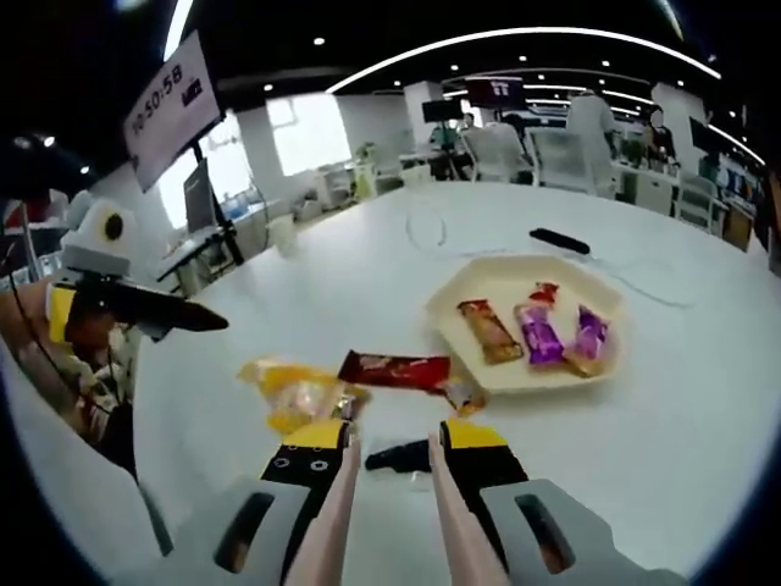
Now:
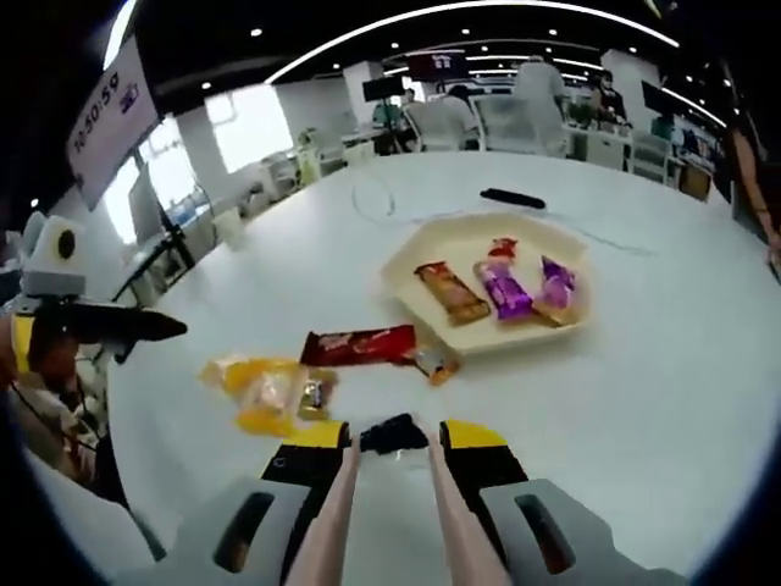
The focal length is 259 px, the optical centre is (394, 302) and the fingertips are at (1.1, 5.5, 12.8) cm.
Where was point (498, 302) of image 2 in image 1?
[532, 346]
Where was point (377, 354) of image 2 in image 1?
[411, 380]
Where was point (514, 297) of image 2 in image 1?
[546, 344]
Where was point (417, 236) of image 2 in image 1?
[465, 271]
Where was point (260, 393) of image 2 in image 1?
[295, 399]
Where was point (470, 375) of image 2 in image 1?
[496, 412]
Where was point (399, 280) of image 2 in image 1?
[442, 313]
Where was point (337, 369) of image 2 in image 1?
[371, 388]
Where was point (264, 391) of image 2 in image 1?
[299, 397]
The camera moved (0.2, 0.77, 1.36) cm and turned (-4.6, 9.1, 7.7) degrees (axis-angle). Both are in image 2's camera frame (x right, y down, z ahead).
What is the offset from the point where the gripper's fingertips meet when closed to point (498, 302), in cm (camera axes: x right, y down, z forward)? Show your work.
Match in image 1: (532, 346)
Lens distortion: too large to triangulate
Depth ≈ 20.3 cm
Right of the camera ≈ 8.6 cm
Down from the camera ≈ -0.1 cm
From the fingertips = (right, down, depth) - fingertips = (8.6, -0.1, 20.3) - (1.1, 5.5, 12.8) = (7.5, -5.6, 7.5) cm
Between the fingers? no
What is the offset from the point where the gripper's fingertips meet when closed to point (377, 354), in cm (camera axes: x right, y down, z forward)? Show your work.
Match in image 1: (411, 380)
Lens distortion: small
Without the rotation = (411, 380) rotated by (4.6, -9.1, -7.7) degrees = (379, 358)
Disparity in y = 358 - 354 = 4 px, too small to triangulate
Depth ≈ 20.0 cm
Right of the camera = (x - centre x) × depth / focal length = (377 - 394) × 20.0 / 259 = -1.3 cm
Down from the camera = (y - centre y) × depth / focal length = (354 - 302) × 20.0 / 259 = 4.0 cm
From the fingertips = (right, down, depth) - fingertips = (-1.3, 4.0, 20.0) - (1.1, 5.5, 12.8) = (-2.4, -1.5, 7.2) cm
Between the fingers? no
